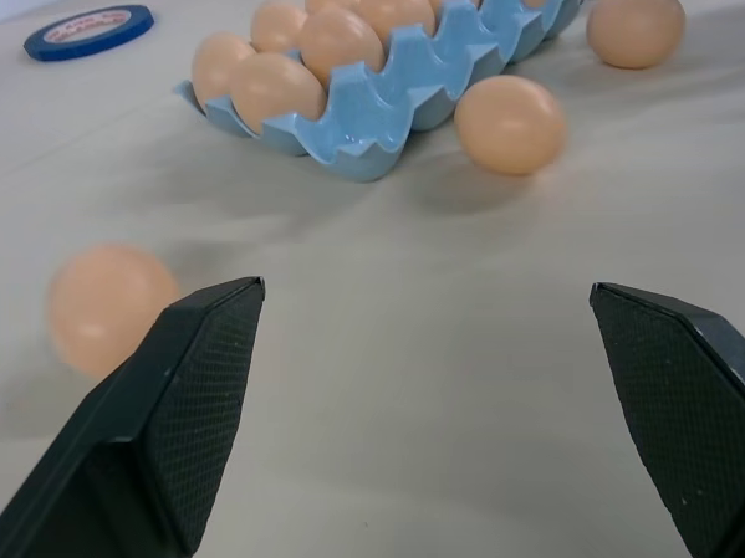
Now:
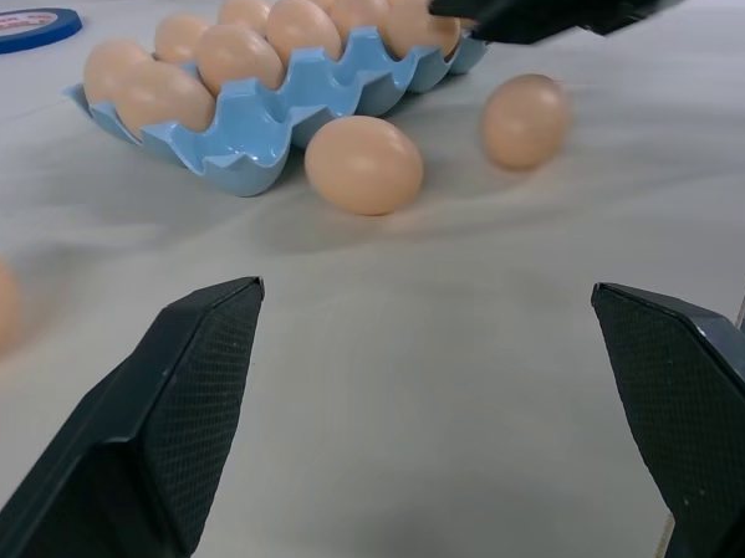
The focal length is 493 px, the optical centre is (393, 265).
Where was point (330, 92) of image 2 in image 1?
[435, 70]
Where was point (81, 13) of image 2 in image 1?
[151, 7]
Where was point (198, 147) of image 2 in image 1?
[317, 136]
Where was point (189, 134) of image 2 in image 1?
[308, 124]
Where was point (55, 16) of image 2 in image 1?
[128, 14]
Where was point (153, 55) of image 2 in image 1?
[252, 45]
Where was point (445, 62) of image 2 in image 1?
[543, 28]
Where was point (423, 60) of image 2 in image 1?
[525, 29]
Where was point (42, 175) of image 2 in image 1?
[157, 174]
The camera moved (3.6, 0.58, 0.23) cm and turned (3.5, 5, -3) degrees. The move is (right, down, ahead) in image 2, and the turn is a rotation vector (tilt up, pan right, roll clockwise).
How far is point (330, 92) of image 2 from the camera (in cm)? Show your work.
In image 1: (435, 70)
Lens distortion: small
Corrected for the turn = (435, 70) rotated by (-3.5, -5, 3) degrees = (401, 106)
Disparity in x = 401 − 330 = 71 px
Pixels from centre = 401 − 393 = 8 px
Depth = (focal length × move right − pixels from centre × move ahead) ÷ disparity = (493 × 3.6 − 8 × 0.23) ÷ 71 = (1774.8 − 1.84) ÷ 71 = 1772.96 ÷ 71 = 25.0 cm
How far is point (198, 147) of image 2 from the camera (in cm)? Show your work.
In image 1: (317, 136)
Lens distortion: small
Corrected for the turn = (317, 136) rotated by (-3.5, -5, 3) degrees = (280, 161)
Disparity in x = 280 − 198 = 82 px
Pixels from centre = 280 − 393 = -113 px
Depth = (focal length × move right − pixels from centre × move ahead) ÷ disparity = (493 × 3.6 − (-113) × 0.23) ÷ 82 = (1774.8 − (-25.99)) ÷ 82 = 1800.79 ÷ 82 = 22.0 cm
